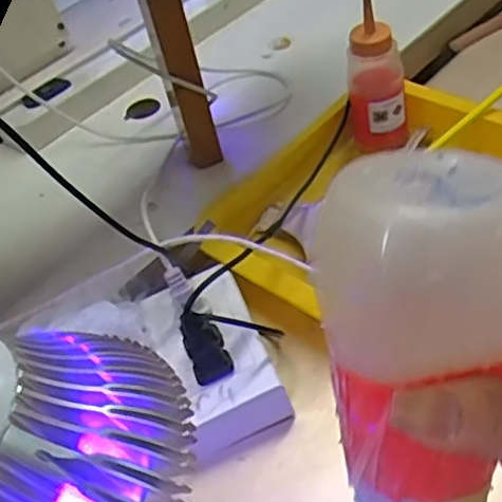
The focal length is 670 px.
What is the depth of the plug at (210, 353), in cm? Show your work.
Endpoints: (192, 311), (217, 382)
Physical size ≈ 4.8 cm
Size in pixels = √((217 − 192)² + (382 − 311)²) = 75 px
Distance = focal length × physical size ÷ size in pixels = 670 × 4.8 ÷ 75 = 42.9 cm
